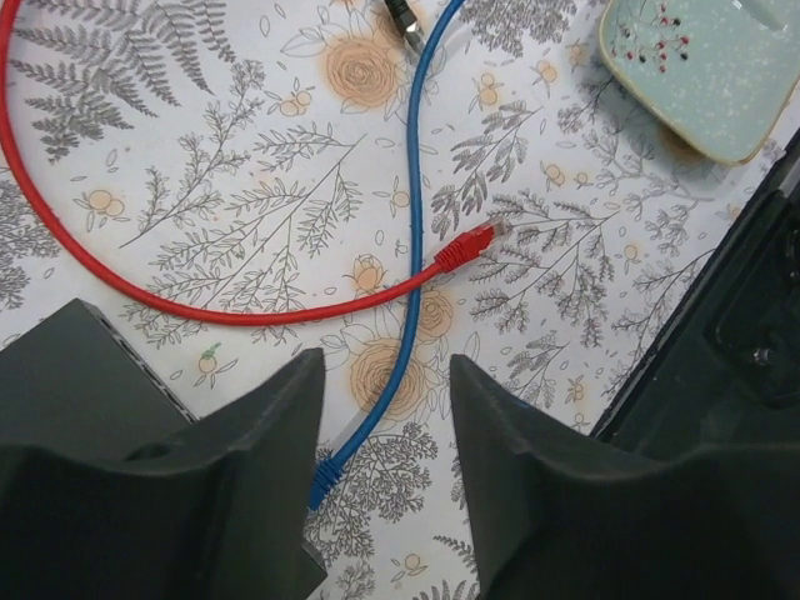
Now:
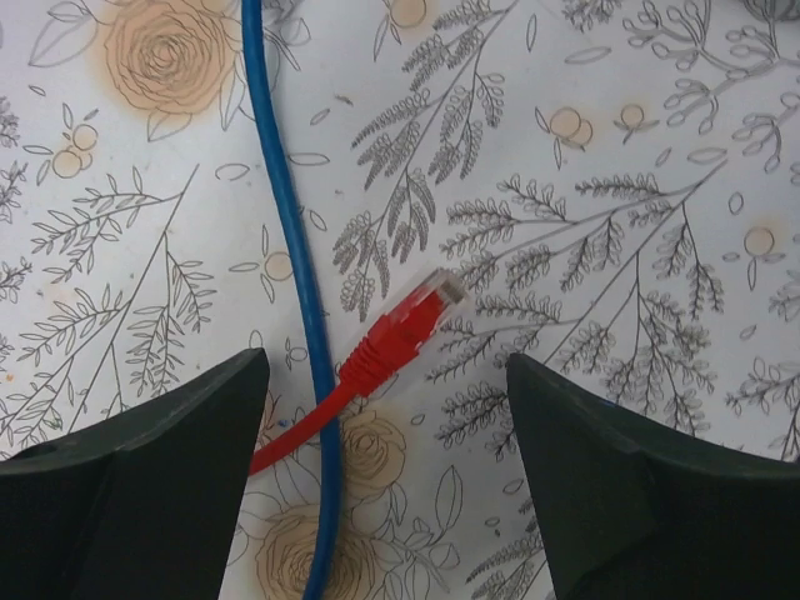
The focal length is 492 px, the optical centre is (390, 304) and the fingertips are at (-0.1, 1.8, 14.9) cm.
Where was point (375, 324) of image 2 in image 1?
[459, 236]
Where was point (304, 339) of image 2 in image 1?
[409, 241]
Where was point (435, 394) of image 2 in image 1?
[473, 289]
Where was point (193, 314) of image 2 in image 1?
[345, 211]
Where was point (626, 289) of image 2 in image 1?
[572, 258]
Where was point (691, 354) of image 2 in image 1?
[598, 299]
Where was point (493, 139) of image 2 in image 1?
[519, 168]
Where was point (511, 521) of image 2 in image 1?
[502, 370]
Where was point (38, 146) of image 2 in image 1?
[273, 94]
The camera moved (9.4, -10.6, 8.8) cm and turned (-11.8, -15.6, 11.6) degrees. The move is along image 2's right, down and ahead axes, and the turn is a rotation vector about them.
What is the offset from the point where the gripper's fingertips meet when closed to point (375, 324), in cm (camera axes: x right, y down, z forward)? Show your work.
Match in image 1: (459, 236)
Lens distortion: small
Without the rotation = (459, 236) rotated by (11.8, 15.6, -11.6) degrees = (584, 89)
Parallax in y = 89 - 324 = -235 px
Pixels from centre = 89 - 304 = -215 px
Depth = (focal length * move down - pixels from centre * move ahead) / parallax = (492 * (-10.6) - (-215) * 8.8) / (-235) = (-5215.2 - (-1892)) / (-235) = -3323.2 / (-235) = 14.1 cm
Right of the camera = (x - centre x) * depth / focal length = (375 - 390) * 14.1 / 492 = -0.4 cm
Down from the camera = (y - centre y) * depth / focal length = (324 - 304) * 14.1 / 492 = 0.6 cm
From the fingertips = (right, down, depth) - fingertips = (-0.4, 0.6, 14.1) - (-0.1, 1.8, 14.9) = (-0.3, -1.2, -0.8) cm
Between the fingers? maybe
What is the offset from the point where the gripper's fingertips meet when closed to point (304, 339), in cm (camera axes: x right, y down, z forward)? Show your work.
Match in image 1: (409, 241)
Lens distortion: small
Without the rotation = (409, 241) rotated by (11.8, 15.6, -11.6) degrees = (526, 111)
Parallax in y = 111 - 339 = -228 px
Pixels from centre = 111 - 304 = -193 px
Depth = (focal length * move down - pixels from centre * move ahead) / parallax = (492 * (-10.6) - (-193) * 8.8) / (-228) = (-5215.2 - (-1698.4)) / (-228) = -3516.8 / (-228) = 15.4 cm
Right of the camera = (x - centre x) * depth / focal length = (304 - 390) * 15.4 / 492 = -2.7 cm
Down from the camera = (y - centre y) * depth / focal length = (339 - 304) * 15.4 / 492 = 1.1 cm
From the fingertips = (right, down, depth) - fingertips = (-2.7, 1.1, 15.4) - (-0.1, 1.8, 14.9) = (-2.6, -0.7, 0.5) cm
Between the fingers? maybe
